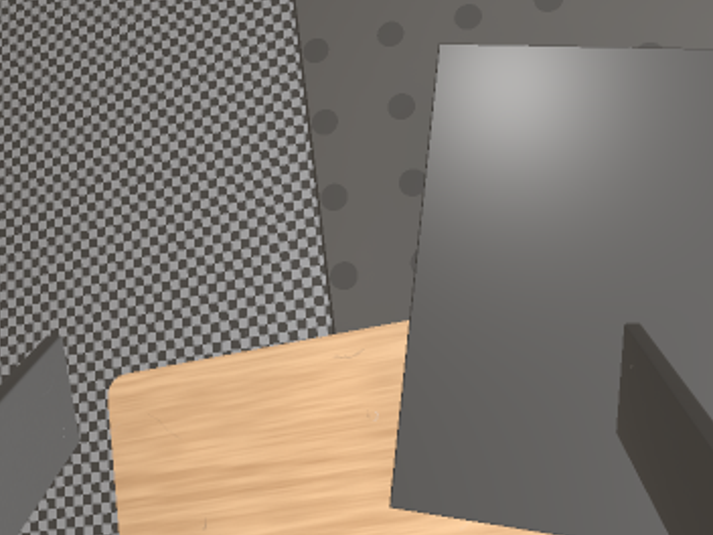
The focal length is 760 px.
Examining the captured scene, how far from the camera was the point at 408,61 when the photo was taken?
391 mm

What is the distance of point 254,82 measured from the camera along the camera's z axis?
48.82 inches

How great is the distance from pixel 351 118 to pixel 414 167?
4.3cm

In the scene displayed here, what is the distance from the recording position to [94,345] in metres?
1.233

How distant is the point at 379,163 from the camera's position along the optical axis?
0.386 metres

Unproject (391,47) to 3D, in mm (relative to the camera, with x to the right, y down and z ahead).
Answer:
(19, -115, 394)

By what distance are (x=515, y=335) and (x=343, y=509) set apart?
0.122 meters

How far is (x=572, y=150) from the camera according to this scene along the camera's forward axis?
31.7cm

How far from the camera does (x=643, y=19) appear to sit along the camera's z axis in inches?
14.45

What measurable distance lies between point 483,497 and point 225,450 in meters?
0.136

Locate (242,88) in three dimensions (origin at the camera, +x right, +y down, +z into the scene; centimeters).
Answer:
(-18.9, -29.5, 124.3)

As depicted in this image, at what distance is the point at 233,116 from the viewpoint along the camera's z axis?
123.9 cm

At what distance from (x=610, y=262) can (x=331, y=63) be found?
0.183 m

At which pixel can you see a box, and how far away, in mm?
(669, 242), 303 mm

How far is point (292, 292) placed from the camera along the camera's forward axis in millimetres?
1172
